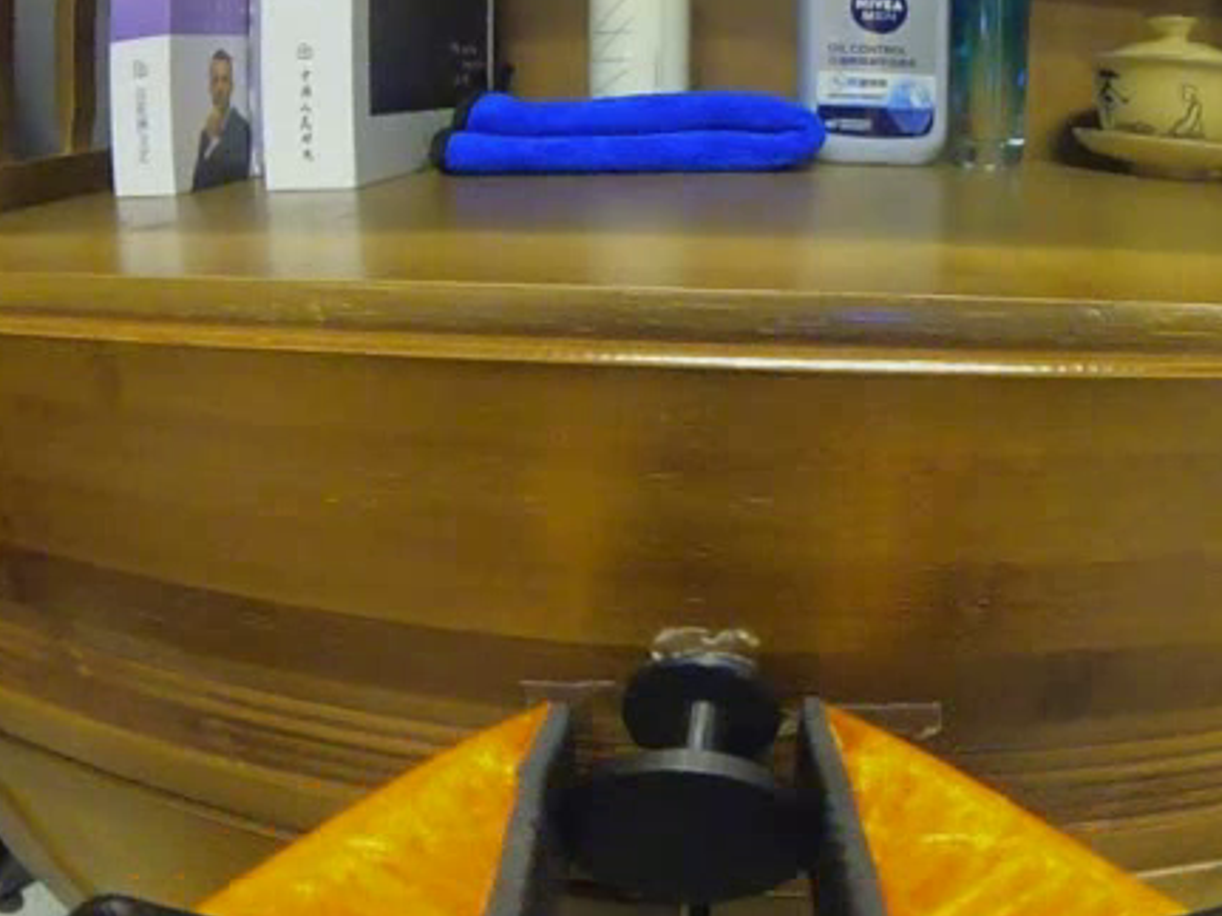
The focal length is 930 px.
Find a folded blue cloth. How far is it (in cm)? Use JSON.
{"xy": [633, 131], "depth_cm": 31.5}
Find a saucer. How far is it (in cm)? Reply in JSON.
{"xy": [1166, 160], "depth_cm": 35.8}
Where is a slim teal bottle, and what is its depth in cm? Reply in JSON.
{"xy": [988, 21], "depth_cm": 35.7}
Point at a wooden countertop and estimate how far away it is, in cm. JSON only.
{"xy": [741, 270], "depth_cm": 15.0}
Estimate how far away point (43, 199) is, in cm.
27.4
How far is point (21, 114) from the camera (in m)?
0.26
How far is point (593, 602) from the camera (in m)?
0.14
